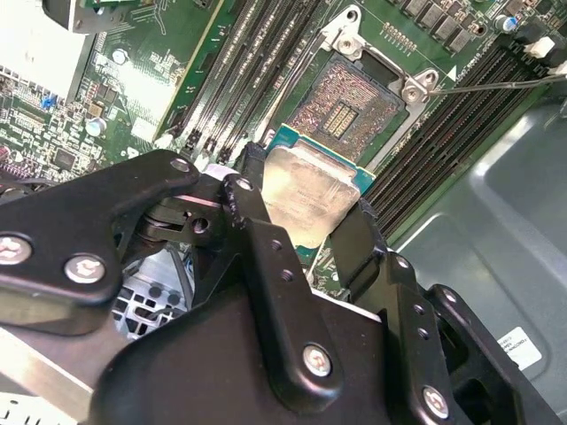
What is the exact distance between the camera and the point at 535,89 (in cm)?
19.7

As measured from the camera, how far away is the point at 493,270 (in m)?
0.180

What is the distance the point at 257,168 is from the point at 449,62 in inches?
5.39

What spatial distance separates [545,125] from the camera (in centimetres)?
19.7

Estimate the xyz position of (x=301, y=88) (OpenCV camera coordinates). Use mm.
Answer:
(11, -69, 196)

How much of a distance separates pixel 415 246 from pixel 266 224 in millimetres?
177

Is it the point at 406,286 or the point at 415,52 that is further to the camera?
the point at 415,52

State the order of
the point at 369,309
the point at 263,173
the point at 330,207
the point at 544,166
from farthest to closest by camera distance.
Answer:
the point at 544,166 > the point at 330,207 > the point at 263,173 > the point at 369,309

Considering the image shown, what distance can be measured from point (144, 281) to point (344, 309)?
24.5cm

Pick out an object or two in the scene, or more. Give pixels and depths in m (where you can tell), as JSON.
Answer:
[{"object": "cpu", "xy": [310, 199], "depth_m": 0.145}, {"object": "thin steel wire rod", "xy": [501, 85]}]

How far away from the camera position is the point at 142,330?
272mm

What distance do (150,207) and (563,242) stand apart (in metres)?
0.176

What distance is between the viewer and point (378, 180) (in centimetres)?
22.8

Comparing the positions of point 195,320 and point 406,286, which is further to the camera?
point 406,286

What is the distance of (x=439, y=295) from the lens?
110 millimetres

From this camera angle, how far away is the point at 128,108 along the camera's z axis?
0.666 ft

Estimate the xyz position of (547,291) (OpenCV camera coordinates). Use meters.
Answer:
(0.117, 0.036, 0.153)

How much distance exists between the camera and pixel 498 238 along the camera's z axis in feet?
0.609
